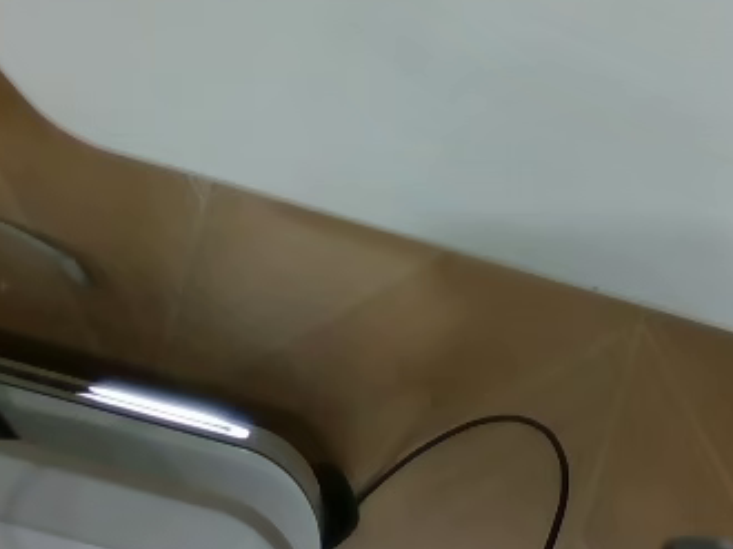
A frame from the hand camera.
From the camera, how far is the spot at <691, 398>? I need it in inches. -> 50.5 inches
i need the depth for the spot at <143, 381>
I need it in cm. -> 127.4 centimetres
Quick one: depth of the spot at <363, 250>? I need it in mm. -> 1263 millimetres
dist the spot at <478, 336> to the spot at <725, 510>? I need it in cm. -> 29.0 centimetres
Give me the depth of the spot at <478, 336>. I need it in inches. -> 50.2 inches
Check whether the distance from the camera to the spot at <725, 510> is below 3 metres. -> yep
